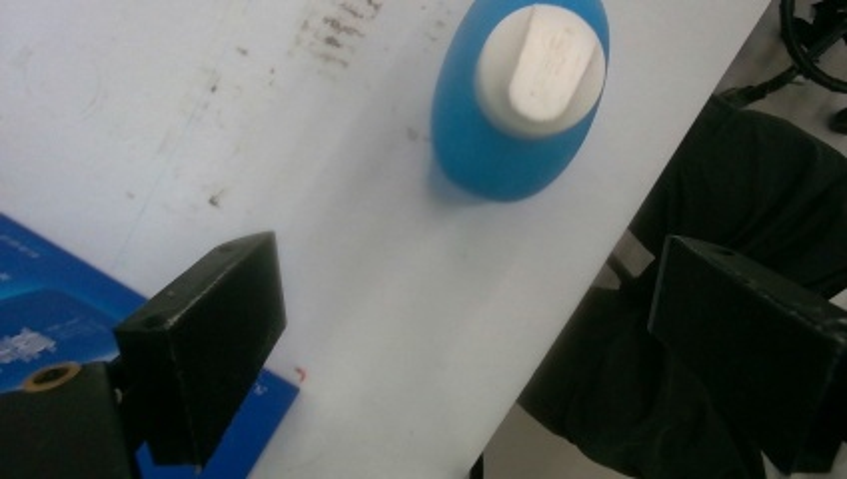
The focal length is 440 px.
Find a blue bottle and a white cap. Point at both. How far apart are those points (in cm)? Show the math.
Blue bottle: pixel (518, 88), depth ~ 10.3 cm
White cap: pixel (542, 58), depth ~ 10.4 cm
Offset in the image plane ~ 0.9 cm
Depth offset = 10.4 - 10.3 = 0.1 cm
Straight-line distance = sqrt(offset in the image plane**2 + depth offset**2) = sqrt(0.9**2 + 0.1**2) = 0.9 cm
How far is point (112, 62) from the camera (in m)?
0.288
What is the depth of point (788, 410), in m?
0.067
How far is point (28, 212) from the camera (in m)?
0.297
